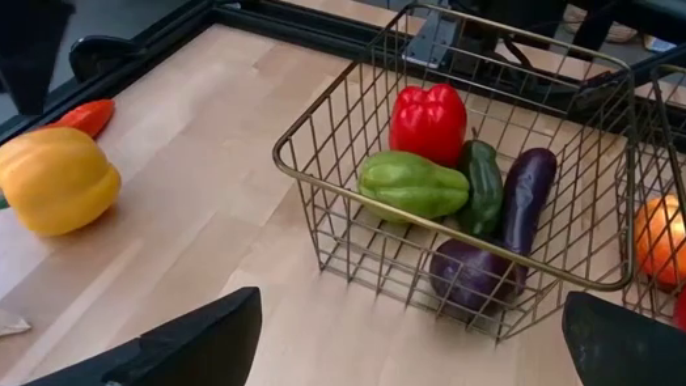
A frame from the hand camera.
fingertip-to-green vegetable at (403, 181) distance (meters): 0.25
L/R offset from the jaws to the yellow pepper at (51, 169) (meters): left 0.24
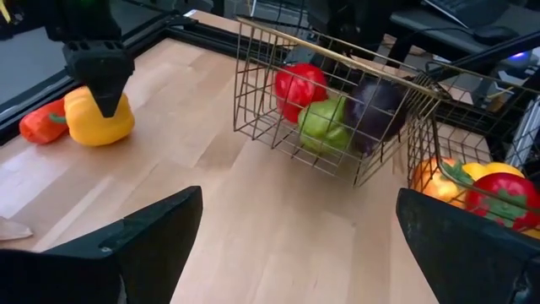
fingertip-to-yellow pepper at (96, 131) distance (meters): 0.34
L/R offset from the jaws to the red bell pepper at (299, 92) (meters): right 0.02
